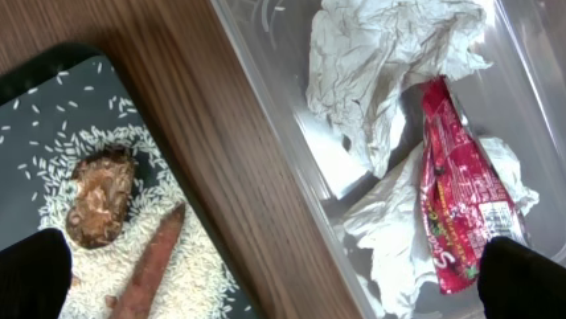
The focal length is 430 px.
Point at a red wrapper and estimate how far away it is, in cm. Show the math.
Location: (470, 213)
Edge pixels: (421, 191), (497, 173)
Size in the image = √((497 - 421)² + (191 - 173)²) = 78 px
Real size ≈ 4.8 cm
Distance = focal length × real size / size in the image = 430 × 4.8 / 78 = 26.5 cm
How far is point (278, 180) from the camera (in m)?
0.311
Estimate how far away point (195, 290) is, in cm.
31.2
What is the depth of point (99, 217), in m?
0.284
